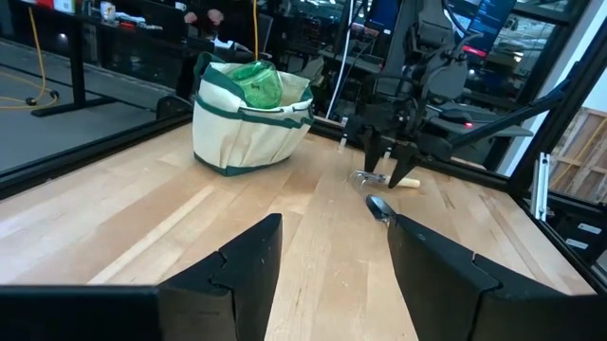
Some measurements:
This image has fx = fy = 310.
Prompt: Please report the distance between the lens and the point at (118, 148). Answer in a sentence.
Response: The depth of the point at (118, 148) is 17.8 in.

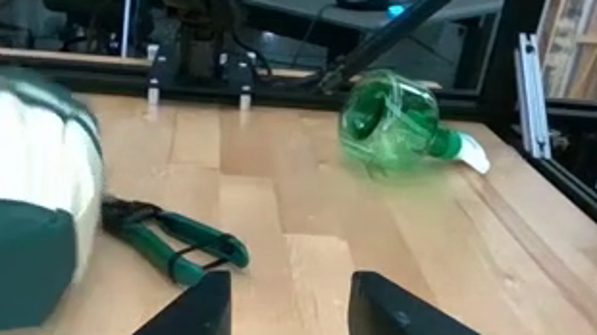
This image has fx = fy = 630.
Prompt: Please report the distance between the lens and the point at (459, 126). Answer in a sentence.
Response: The depth of the point at (459, 126) is 31.4 in.

